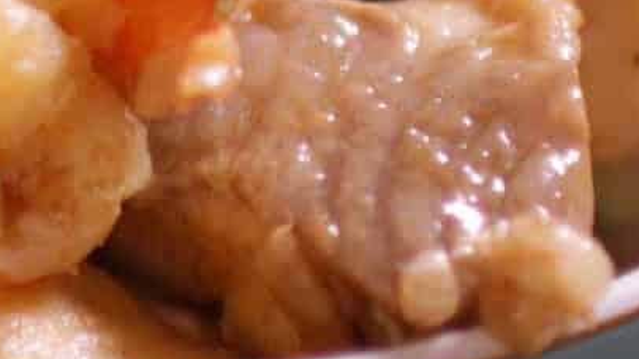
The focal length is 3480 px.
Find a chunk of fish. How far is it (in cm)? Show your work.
Position in the image: (385, 166)
Edges: (116, 258), (578, 102)
Size in the image = √((578 − 116)² + (258 − 102)²) = 488 px
True size ≈ 3.5 cm
Depth = focal length × true size / size in the image = 3480 × 3.5 / 488 = 25.0 cm
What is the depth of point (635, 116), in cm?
26.9
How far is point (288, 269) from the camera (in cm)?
25.0
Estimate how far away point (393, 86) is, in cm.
25.5
